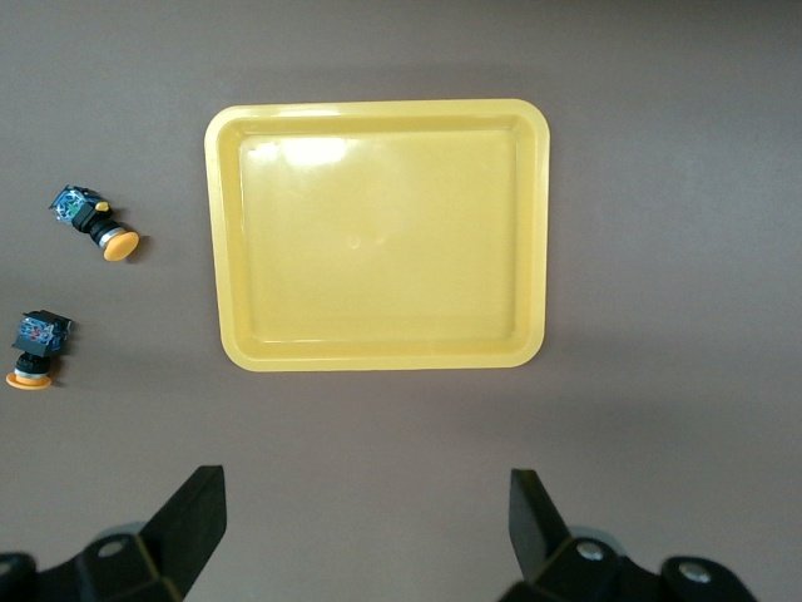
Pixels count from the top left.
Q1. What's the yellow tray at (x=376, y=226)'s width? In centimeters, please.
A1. 33.5 cm

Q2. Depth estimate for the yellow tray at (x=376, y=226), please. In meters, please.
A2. 0.507 m

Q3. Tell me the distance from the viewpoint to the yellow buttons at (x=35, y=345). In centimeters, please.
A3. 50.5 cm

